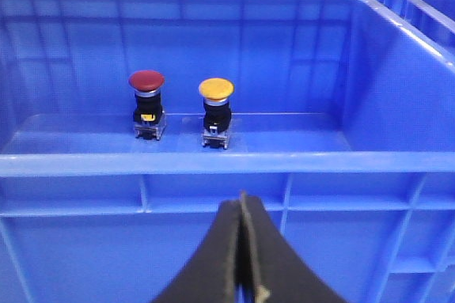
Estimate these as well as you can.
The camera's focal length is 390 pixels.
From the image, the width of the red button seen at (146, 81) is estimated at 0.038 m.
